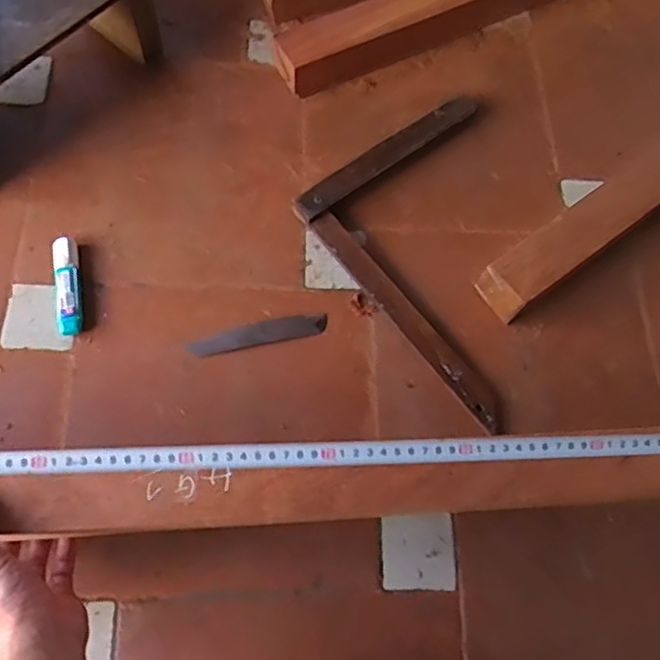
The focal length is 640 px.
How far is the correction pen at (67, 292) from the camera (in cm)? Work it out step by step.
Edge pixels: (64, 236), (70, 336)
Actual size across the line of sight ≈ 10.5 cm
Apparent size = √((70 - 64)² + (336 - 236)²) = 100 px
Distance = focal length · actual size / apparent size = 640 · 10.5 / 100 = 67.2 cm
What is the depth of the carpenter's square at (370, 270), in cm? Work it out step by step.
Edge pixels: (467, 96), (491, 434)
Actual size across the line of sight ≈ 37.1 cm
Apparent size = √((491 - 467)² + (434 - 96)²) = 339 px
Distance = focal length · actual size / apparent size = 640 · 37.1 / 339 = 70.0 cm
